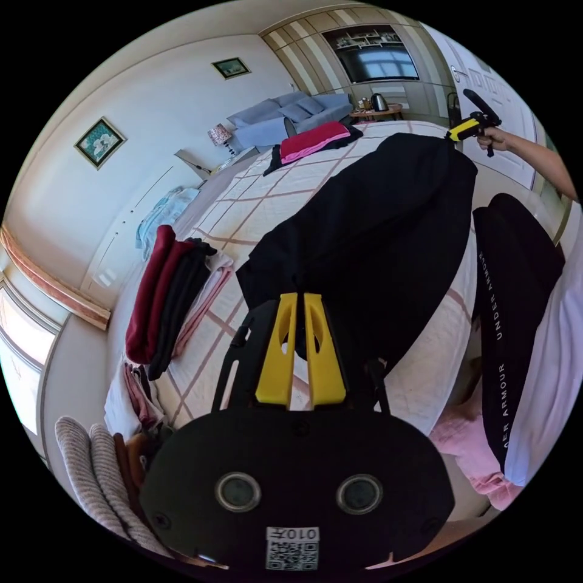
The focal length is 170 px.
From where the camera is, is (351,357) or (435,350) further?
(435,350)

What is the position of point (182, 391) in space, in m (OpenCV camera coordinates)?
(-0.240, 0.201, 0.285)

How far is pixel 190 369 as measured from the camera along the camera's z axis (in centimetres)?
30.1

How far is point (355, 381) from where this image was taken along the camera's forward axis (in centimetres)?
6.6

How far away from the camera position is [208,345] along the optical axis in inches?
12.03

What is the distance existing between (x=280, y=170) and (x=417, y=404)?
79.0 cm

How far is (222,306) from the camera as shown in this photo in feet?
1.102

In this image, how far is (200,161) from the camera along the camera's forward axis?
1608mm

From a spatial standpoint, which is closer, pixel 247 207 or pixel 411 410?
pixel 411 410

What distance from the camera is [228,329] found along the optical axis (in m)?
0.296

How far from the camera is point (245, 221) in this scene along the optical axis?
0.473 metres

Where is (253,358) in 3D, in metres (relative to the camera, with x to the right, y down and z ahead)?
(-0.019, 0.028, 0.075)

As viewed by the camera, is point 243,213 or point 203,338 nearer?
point 203,338

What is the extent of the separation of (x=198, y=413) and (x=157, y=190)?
234.0cm

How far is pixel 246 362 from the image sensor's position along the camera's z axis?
7.4 cm

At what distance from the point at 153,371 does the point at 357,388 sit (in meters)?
0.411

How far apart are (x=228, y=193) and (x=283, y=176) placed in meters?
0.389

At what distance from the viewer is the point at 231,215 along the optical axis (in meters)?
0.561

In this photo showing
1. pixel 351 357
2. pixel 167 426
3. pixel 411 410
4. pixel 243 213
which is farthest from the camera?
pixel 243 213

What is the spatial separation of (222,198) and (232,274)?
653 millimetres

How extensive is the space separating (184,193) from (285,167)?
1463 mm

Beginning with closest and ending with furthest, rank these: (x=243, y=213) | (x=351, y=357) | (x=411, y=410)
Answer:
(x=351, y=357) < (x=411, y=410) < (x=243, y=213)

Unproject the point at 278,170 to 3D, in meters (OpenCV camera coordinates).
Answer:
(-0.064, -0.523, 0.586)
